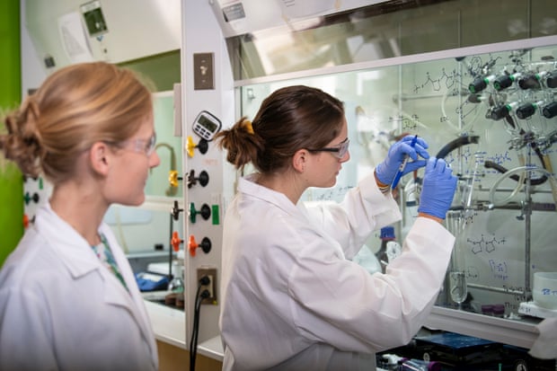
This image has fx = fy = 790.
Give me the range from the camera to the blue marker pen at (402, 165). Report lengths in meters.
1.87 metres

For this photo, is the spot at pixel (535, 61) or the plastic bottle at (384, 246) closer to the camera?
the spot at pixel (535, 61)

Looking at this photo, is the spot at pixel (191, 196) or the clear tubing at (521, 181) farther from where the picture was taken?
the spot at pixel (191, 196)

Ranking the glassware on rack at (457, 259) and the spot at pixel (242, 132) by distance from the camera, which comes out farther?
the glassware on rack at (457, 259)

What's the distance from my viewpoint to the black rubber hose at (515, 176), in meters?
1.95 metres

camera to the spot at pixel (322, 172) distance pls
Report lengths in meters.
1.74 metres

